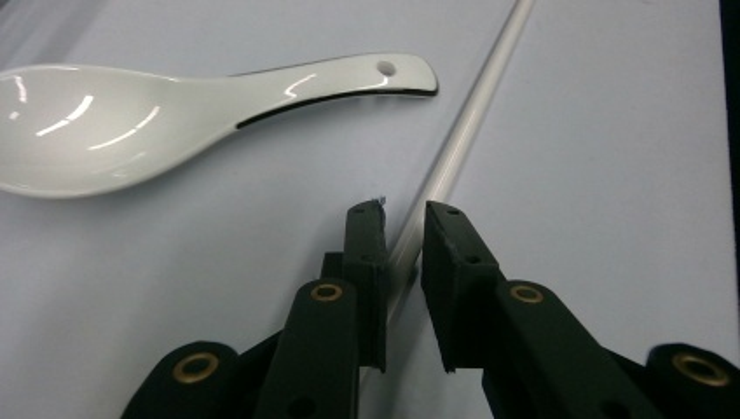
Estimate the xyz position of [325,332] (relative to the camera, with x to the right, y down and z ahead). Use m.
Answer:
(-0.007, 0.019, 0.059)

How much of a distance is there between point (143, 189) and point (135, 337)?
1.76 inches

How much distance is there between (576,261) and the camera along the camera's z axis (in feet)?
0.40

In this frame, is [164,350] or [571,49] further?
[571,49]

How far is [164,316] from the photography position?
0.09 metres

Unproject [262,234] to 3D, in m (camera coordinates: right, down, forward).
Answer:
(-0.033, 0.008, 0.116)

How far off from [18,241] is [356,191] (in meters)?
0.10

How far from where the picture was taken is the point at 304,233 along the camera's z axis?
117 millimetres

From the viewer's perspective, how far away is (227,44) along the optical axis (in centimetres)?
13.8

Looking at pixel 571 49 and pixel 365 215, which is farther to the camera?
pixel 571 49

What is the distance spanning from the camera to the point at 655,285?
12.0 cm

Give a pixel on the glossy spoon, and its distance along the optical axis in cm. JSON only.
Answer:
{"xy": [131, 123], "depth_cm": 11.3}

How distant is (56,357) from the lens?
3.99 inches

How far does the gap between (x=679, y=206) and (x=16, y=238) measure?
212mm

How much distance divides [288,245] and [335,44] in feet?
0.26

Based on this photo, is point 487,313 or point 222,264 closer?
point 487,313

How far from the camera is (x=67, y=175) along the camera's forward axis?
102 mm

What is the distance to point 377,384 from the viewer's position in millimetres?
89
